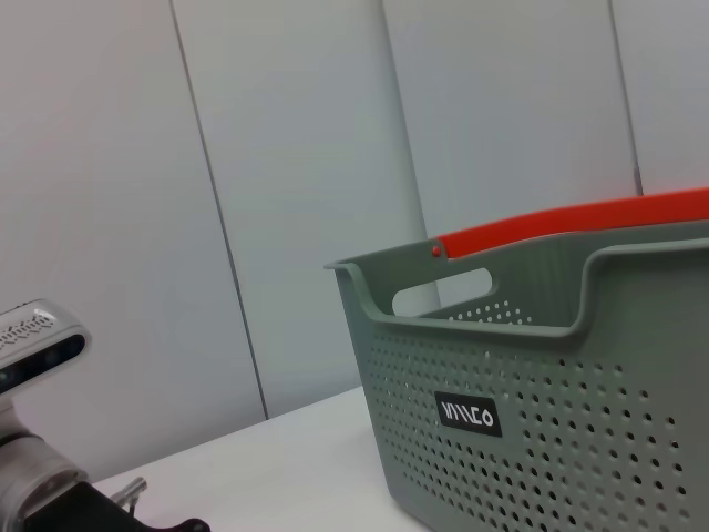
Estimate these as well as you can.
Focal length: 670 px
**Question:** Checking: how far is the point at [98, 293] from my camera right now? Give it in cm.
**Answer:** 79.0 cm

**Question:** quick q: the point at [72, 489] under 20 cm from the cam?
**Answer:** No

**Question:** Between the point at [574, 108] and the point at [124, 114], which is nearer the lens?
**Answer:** The point at [574, 108]

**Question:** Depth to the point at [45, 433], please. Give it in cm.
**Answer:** 76.4 cm

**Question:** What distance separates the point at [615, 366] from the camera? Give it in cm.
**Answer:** 29.6 cm

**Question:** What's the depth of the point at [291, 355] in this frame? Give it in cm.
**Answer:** 89.1 cm

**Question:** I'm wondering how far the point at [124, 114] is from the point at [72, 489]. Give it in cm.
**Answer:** 48.1 cm

